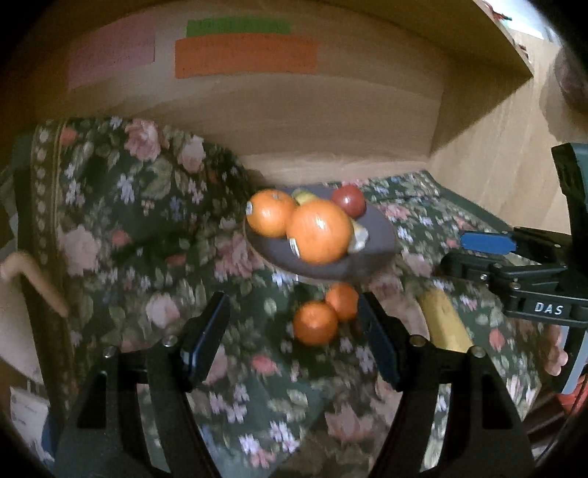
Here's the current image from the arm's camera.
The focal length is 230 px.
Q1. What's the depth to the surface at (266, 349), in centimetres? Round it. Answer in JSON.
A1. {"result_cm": 17}

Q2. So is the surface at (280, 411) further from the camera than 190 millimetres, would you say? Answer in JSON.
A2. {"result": false}

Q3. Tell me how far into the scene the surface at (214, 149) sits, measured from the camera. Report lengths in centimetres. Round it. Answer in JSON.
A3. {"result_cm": 26}

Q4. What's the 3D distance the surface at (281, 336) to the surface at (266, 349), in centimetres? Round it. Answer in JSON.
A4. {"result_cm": 2}

